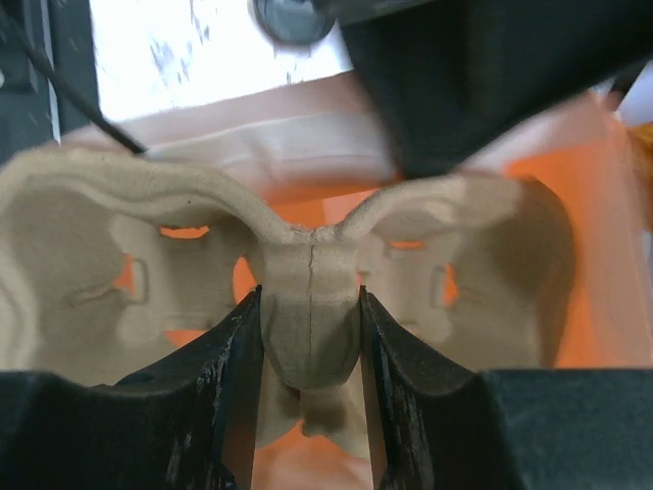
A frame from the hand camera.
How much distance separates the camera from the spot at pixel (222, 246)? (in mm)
149 millimetres or so.
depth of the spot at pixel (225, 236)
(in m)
Somewhere near 0.148 metres.
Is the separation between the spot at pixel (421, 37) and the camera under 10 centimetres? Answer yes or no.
yes
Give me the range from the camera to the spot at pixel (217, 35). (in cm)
The spot at pixel (217, 35) sits about 40.5 centimetres away.
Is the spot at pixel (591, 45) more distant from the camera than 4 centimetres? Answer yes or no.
yes
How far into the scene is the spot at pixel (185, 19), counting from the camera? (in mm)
That's 394 millimetres.
